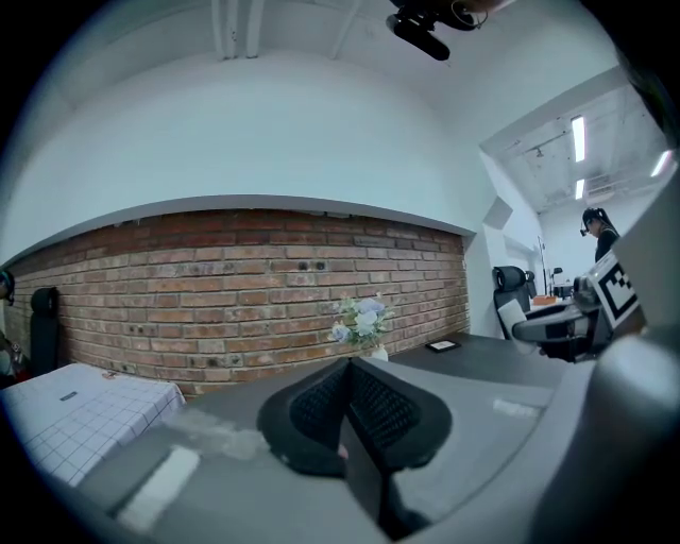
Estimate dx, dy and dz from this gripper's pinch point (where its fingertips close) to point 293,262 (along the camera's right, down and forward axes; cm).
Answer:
(-20.1, -10.4, 50.0)

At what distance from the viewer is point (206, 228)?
0.500 meters

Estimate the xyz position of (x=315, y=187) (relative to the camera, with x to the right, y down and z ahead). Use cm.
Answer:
(-10.1, -31.6, 52.6)

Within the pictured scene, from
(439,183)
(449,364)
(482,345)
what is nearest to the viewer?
(449,364)

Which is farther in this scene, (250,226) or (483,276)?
(483,276)

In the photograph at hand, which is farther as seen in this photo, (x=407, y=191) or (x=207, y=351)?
(x=407, y=191)

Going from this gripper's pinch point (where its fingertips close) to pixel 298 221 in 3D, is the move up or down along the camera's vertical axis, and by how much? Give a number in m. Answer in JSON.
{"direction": "up", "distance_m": 0.279}

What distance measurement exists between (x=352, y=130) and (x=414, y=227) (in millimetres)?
610

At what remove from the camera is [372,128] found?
659 millimetres

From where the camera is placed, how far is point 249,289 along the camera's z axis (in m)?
0.544

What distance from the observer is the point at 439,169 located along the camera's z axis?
0.809m

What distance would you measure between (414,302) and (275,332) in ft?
2.215

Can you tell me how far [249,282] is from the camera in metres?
0.545

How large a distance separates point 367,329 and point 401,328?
378mm

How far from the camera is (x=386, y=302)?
0.734 m

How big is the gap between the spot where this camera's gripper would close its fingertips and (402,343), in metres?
0.751

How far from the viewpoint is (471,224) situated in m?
0.871

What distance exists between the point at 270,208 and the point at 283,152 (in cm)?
22.3

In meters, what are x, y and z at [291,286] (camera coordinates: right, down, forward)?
(-0.198, 0.040, 0.599)

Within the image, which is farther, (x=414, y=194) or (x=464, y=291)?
(x=464, y=291)

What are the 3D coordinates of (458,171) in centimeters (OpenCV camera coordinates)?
(84.5, -76.8, 90.5)

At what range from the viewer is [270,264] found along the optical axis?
57.9 centimetres

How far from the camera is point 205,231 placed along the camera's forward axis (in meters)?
0.499

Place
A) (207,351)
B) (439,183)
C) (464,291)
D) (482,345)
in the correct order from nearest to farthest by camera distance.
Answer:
1. (207,351)
2. (482,345)
3. (439,183)
4. (464,291)

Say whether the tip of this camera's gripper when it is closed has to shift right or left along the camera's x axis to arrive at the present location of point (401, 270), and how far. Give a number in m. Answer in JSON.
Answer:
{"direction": "right", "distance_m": 0.284}

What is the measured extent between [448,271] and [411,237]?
1.190 feet

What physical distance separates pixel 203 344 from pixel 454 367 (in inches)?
37.47
